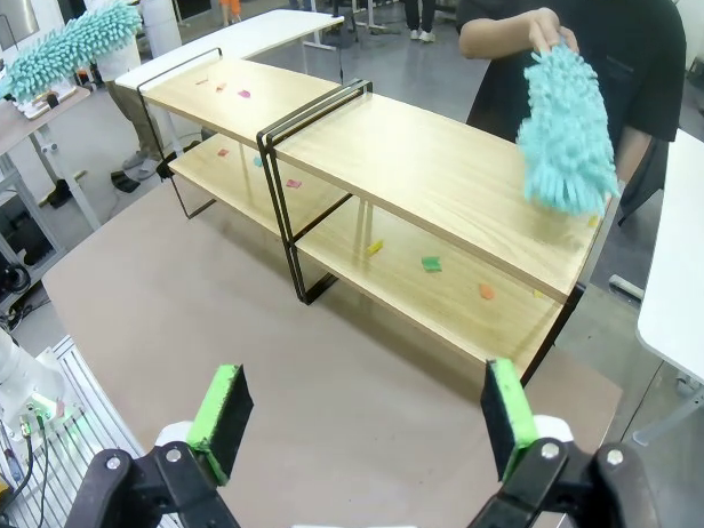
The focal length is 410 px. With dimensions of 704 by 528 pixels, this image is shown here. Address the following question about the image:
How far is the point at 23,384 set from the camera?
0.676 metres

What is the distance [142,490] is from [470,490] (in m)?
0.565

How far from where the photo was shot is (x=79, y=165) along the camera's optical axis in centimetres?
281.0

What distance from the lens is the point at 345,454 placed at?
22.72 inches

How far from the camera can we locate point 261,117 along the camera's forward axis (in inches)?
22.34

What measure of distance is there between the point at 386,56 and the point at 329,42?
0.671m

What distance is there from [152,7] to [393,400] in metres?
2.901

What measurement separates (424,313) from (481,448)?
0.774 ft

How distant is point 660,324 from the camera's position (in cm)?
65.3

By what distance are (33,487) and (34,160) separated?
3.504 metres

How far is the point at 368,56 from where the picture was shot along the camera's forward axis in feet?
12.204

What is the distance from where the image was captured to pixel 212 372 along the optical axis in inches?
26.76

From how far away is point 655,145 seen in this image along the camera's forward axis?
4.649 feet

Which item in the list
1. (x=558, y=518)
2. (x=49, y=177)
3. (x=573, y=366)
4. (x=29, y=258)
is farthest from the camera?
(x=49, y=177)

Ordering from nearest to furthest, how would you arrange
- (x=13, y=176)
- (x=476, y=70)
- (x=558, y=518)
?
(x=558, y=518), (x=13, y=176), (x=476, y=70)

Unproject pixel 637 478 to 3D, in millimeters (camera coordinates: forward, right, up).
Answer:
(70, 66, -49)

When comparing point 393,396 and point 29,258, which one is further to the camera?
point 29,258

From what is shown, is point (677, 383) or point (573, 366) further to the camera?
point (677, 383)

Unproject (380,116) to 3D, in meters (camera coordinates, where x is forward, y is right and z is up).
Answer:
(0.552, 0.039, 0.207)

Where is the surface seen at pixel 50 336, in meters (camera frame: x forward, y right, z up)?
(1.749, -1.590, -0.377)

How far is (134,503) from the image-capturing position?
8.0 cm

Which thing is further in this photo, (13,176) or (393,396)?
(13,176)

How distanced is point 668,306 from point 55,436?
137.3cm
